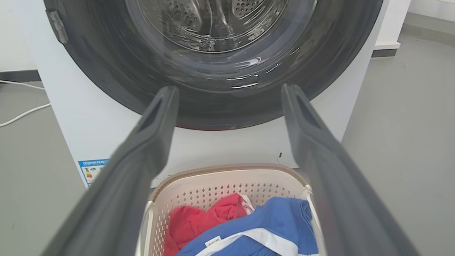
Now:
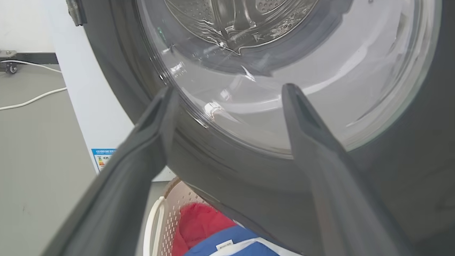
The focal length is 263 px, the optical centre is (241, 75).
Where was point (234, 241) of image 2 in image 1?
[221, 236]
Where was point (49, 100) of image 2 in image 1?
[33, 117]
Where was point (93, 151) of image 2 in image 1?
[81, 163]
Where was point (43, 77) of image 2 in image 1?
[25, 95]
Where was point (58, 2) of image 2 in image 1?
[38, 20]
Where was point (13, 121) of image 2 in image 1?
out of view
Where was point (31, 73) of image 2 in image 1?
[12, 91]
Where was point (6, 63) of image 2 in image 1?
out of view
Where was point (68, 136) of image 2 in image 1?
[54, 151]
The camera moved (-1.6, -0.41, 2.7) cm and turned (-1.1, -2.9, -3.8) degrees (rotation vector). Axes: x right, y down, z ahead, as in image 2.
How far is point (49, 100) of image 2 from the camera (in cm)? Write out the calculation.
Same point in image 1: (33, 117)
Lens distortion: small
With the camera's turn undone = (33, 117) rotated by (1.1, 2.9, 3.8) degrees = (52, 97)
Shift in x = 52 − 49 = 3 px, too small to triangulate
Depth ≈ 86.3 cm
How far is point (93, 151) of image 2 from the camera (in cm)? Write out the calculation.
Same point in image 1: (81, 163)
Lens distortion: small
With the camera's turn undone = (81, 163) rotated by (1.1, 2.9, 3.8) degrees = (94, 145)
Shift in y = 145 − 151 = -6 px, too small to triangulate
Depth ≈ 52.6 cm
